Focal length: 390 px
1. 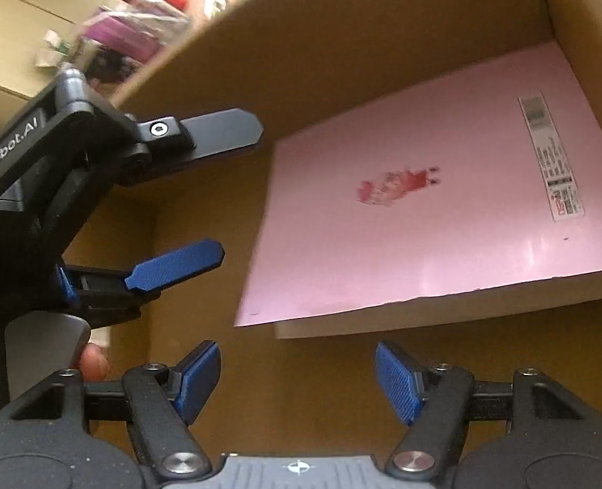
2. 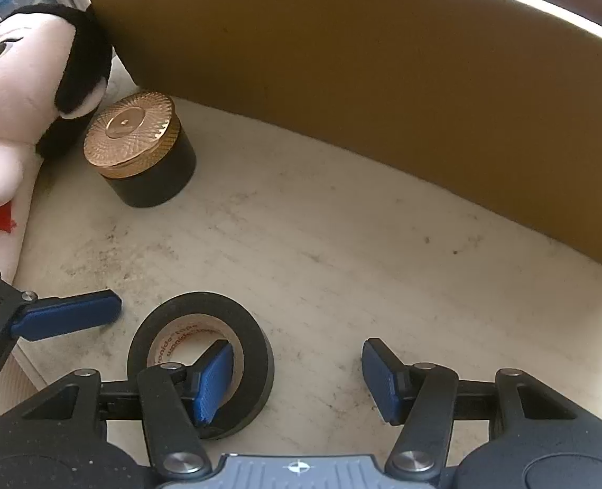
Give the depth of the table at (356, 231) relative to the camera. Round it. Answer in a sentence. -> It's about 19 cm away.
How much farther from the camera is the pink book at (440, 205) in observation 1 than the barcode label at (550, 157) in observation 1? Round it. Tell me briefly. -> Around 3 cm, I think.
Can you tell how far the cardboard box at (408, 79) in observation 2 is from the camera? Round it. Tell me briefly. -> Roughly 15 cm from the viewpoint.
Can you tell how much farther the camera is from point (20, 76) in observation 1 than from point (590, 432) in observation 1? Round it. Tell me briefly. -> Estimated 76 cm.
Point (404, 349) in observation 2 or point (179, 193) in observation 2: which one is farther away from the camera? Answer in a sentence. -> I think point (179, 193) in observation 2.
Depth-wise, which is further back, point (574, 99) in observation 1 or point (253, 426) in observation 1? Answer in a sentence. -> Point (253, 426) in observation 1 is further away.
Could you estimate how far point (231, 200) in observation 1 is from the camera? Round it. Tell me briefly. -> 27 cm from the camera.
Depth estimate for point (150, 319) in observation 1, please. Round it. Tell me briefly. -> Approximately 31 cm.
